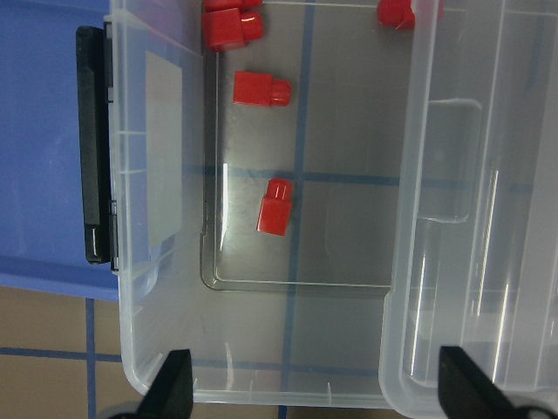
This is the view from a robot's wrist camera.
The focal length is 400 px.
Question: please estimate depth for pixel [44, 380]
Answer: 19.6 inches

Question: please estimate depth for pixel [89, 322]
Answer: 18.9 inches

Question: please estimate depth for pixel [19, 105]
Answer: 17.2 inches

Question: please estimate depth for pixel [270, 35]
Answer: 16.5 inches

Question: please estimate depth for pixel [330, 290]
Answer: 18.5 inches

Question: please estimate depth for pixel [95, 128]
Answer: 11.7 inches

